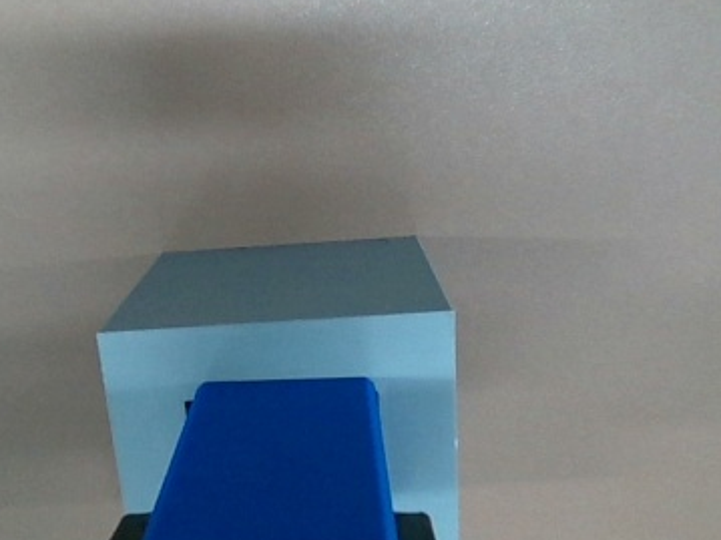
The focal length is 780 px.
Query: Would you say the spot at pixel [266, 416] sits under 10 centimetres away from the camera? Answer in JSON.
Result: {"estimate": false}
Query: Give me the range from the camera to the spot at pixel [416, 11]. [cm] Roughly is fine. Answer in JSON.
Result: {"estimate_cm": 25}
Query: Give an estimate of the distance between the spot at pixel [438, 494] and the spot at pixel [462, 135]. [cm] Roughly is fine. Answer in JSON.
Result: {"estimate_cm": 12}
